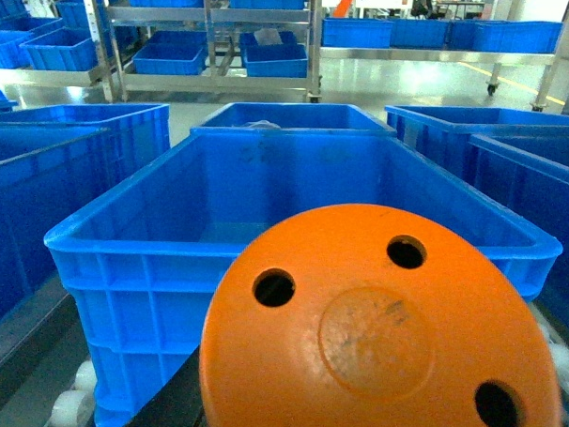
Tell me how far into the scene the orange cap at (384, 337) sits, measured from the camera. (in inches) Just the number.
2.6
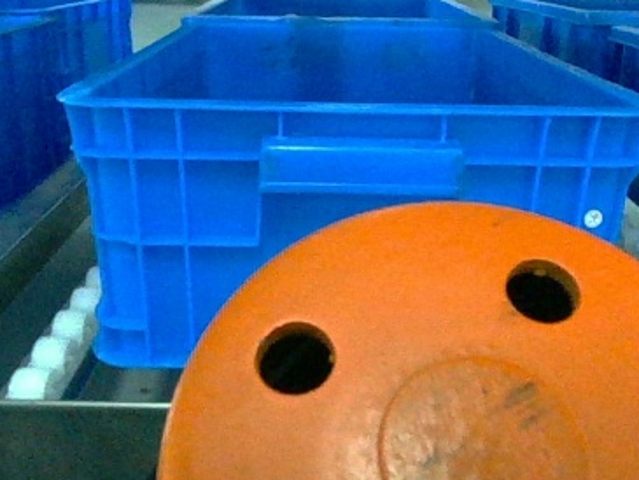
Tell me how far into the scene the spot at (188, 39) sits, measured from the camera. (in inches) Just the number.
26.3
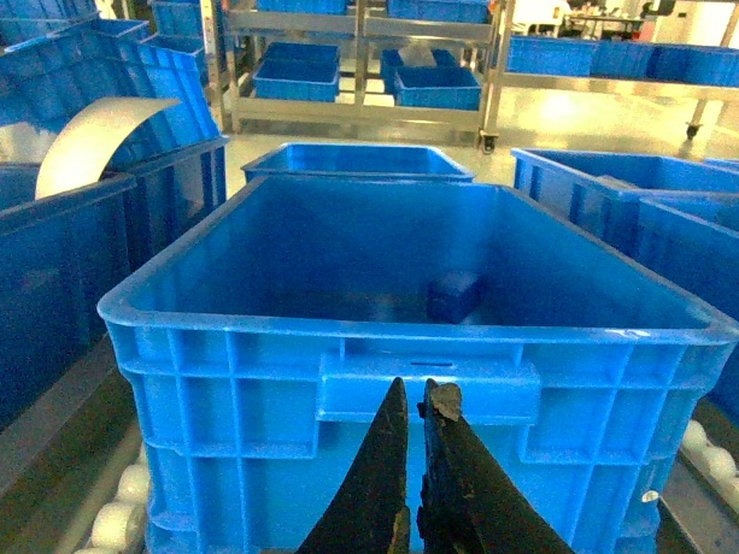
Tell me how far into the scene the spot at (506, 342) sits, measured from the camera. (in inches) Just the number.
8.7
